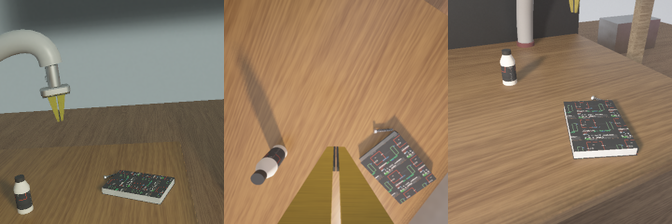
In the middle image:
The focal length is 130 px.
> What is the vertical displacement of the bottle from the gripper axis in the tool frame, in centimeters? Format: JSON Count up as positive.
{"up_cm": -12.0}
> fingers to the book how far
Use centimeters. Format: JSON
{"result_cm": 33.6}
> How far apart sideways are the gripper tips and the bolt, and in what direction, in centimeters? Format: JSON Count left as positive.
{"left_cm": -13.8}
> Does the bottle appear on the left or right relative to the tool tip? Format: JSON
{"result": "left"}
> Camera-to-bottle range, in centimeters? Format: JSON
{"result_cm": 30.5}
